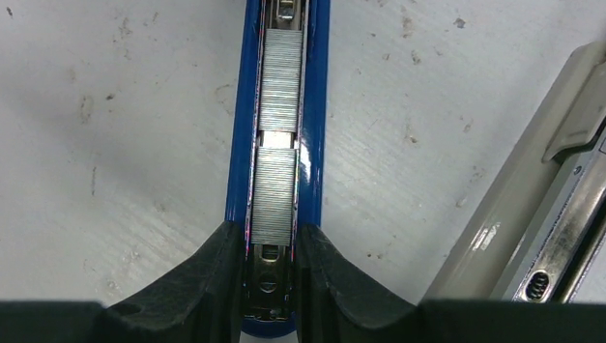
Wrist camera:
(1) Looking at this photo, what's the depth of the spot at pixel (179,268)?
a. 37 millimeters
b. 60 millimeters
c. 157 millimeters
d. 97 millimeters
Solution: d
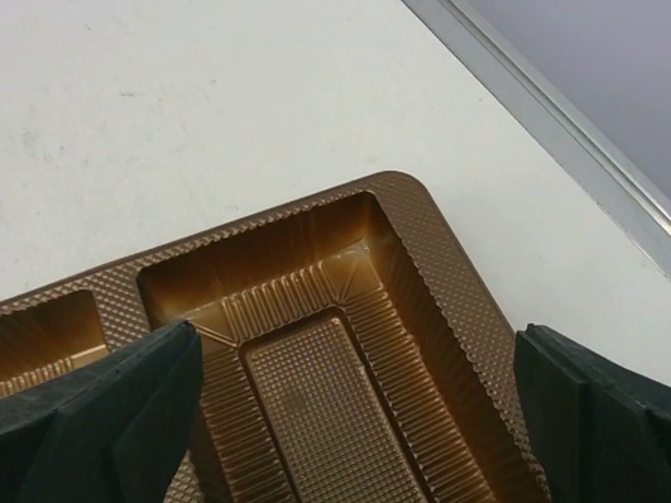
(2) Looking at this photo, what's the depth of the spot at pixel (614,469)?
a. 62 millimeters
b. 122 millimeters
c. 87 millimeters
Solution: c
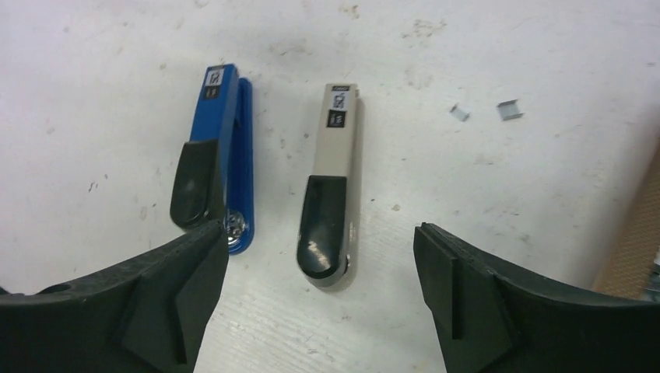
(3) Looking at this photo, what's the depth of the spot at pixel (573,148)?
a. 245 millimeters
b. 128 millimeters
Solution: a
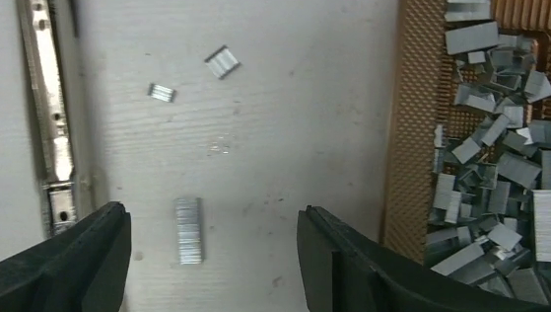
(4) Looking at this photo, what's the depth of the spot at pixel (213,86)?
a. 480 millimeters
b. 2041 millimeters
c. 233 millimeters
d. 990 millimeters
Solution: c
